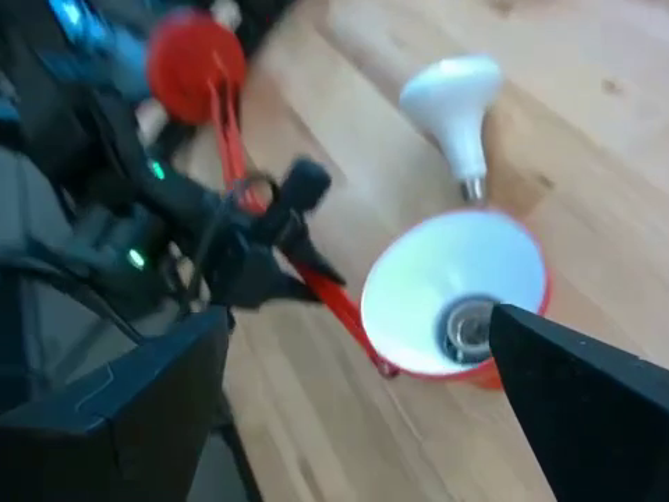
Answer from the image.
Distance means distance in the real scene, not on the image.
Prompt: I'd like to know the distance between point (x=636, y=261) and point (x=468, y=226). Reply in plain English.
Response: distance from point (x=636, y=261) to point (x=468, y=226) is roughly 14.1 cm

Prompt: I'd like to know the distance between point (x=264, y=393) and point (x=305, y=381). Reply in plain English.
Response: distance from point (x=264, y=393) to point (x=305, y=381) is roughly 6.3 cm

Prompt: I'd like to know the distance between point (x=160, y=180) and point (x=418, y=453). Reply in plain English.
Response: distance from point (x=160, y=180) to point (x=418, y=453) is roughly 31.3 cm

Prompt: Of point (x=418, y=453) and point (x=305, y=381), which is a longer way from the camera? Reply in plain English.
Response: As for point (x=418, y=453) and point (x=305, y=381), the farther away is point (x=305, y=381).

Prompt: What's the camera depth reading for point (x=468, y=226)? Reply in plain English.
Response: Seen from the camera, point (x=468, y=226) lies at a depth of 30.3 cm.

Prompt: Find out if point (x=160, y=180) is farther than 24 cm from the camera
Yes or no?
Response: yes

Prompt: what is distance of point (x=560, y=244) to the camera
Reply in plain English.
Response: Point (x=560, y=244) is at a depth of 37.0 cm.

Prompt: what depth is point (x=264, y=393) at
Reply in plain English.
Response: The depth at point (x=264, y=393) is 51.7 cm.

